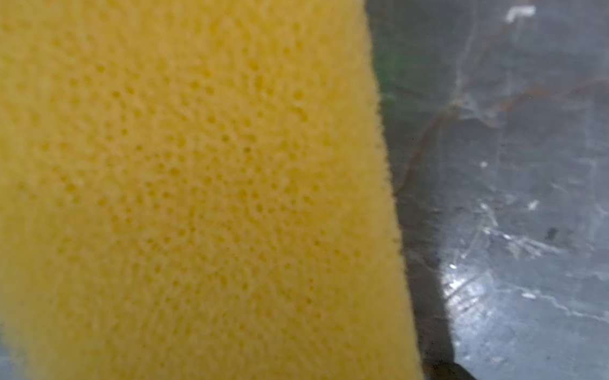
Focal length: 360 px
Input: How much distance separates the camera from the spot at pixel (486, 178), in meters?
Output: It's about 0.080 meters away.
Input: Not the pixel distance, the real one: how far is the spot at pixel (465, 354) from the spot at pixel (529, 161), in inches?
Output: It comes to 1.9 inches.
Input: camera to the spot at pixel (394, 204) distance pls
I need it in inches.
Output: Depth: 3.2 inches.
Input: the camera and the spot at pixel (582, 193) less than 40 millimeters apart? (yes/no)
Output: No
